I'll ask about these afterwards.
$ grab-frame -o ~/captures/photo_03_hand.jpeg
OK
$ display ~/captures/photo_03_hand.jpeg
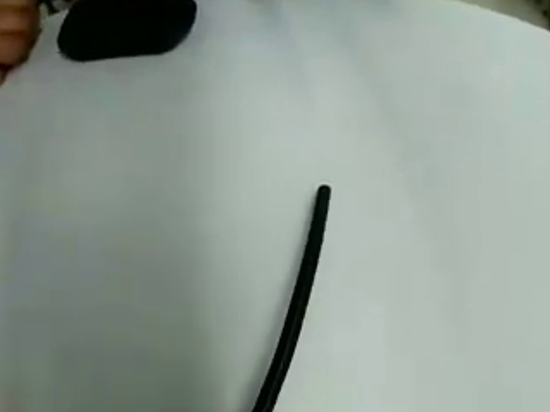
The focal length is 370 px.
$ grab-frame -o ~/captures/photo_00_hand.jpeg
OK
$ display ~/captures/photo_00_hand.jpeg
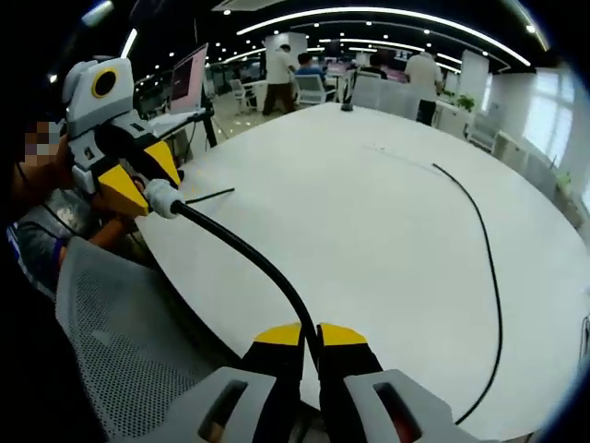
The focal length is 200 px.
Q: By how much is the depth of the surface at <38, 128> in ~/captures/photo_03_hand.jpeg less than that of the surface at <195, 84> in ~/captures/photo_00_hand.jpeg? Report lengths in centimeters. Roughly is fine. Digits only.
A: 25
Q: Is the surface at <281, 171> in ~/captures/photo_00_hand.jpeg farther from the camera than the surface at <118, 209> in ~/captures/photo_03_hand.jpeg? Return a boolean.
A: true
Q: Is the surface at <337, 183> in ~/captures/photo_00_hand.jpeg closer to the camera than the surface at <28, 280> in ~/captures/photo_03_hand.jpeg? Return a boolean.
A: false
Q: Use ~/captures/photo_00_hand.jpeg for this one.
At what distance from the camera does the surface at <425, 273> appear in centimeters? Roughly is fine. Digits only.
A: 24
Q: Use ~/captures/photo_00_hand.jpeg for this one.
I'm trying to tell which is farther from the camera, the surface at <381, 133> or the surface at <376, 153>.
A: surface at <381, 133>
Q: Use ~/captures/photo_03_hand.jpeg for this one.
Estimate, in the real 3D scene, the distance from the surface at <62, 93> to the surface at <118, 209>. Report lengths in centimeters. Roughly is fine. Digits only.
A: 11
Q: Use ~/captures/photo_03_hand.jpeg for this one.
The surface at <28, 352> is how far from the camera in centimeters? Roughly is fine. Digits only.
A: 12
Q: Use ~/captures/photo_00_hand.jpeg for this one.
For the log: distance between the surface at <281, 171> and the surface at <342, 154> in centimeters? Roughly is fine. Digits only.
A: 18
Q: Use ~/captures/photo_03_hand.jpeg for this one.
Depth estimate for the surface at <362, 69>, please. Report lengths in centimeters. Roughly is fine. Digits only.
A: 22
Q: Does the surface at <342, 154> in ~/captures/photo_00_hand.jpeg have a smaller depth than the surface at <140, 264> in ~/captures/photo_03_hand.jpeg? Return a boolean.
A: false
